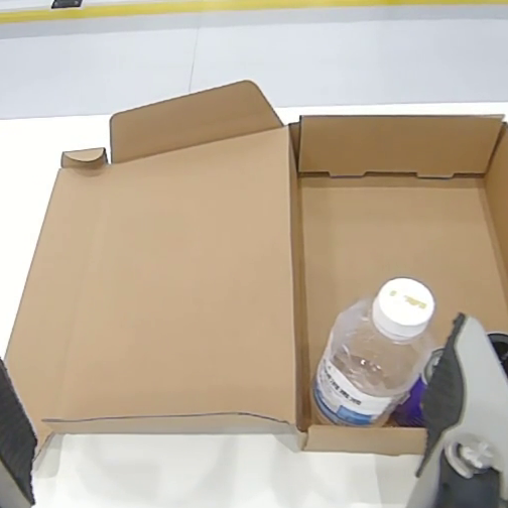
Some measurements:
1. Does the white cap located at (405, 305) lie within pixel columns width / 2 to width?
yes
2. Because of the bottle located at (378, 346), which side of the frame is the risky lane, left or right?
right
